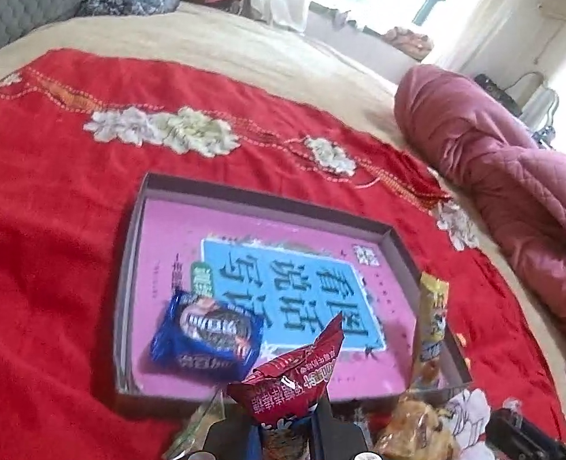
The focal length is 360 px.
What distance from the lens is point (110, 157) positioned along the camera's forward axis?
356mm

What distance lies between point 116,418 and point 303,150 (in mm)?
463

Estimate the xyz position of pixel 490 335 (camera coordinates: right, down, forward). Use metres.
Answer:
(0.290, 0.134, 0.418)

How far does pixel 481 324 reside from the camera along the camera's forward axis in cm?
42.2

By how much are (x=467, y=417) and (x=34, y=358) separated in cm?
37.0

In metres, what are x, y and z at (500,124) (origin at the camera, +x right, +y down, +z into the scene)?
(0.548, -0.299, 0.770)

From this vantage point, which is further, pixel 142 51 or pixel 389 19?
pixel 389 19

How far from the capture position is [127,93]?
0.49 meters

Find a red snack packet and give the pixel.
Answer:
[291,390]

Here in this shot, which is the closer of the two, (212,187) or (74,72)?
(212,187)

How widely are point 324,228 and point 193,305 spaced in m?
0.22

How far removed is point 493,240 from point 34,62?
3.257 feet

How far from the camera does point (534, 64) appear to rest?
258.3 cm

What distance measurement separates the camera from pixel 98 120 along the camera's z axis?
408 millimetres

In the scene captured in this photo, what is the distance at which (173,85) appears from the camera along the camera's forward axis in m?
0.55

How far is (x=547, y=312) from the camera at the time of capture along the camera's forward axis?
0.59m

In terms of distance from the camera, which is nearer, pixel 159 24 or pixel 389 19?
pixel 159 24

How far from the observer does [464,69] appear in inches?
107.38
